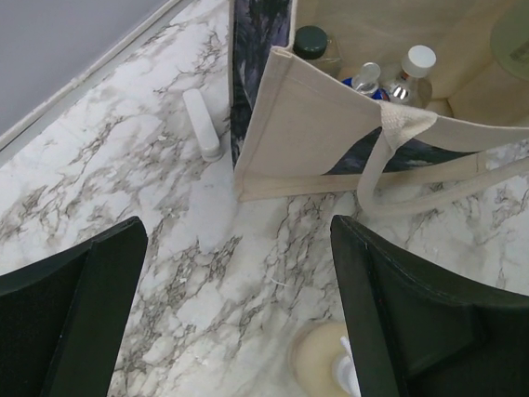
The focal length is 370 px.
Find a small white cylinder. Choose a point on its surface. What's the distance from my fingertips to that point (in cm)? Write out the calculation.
Where the fingertips would meet: at (237, 224), depth: about 14.9 cm
Small white cylinder: at (202, 124), depth: about 50.1 cm
Ahead = object depth - fingertip depth = 50.1 - 14.9 = 35.2 cm
Right of the fingertips: about -6.6 cm
Down from the fingertips: about -9.3 cm
Total distance = sqrt(ahead^2 + right^2 + down^2) = sqrt(35.2^2 + (-6.6)^2 + (-9.3)^2) = 37.0 cm
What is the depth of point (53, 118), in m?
0.541
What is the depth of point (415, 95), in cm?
42.2
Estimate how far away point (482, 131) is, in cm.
24.4
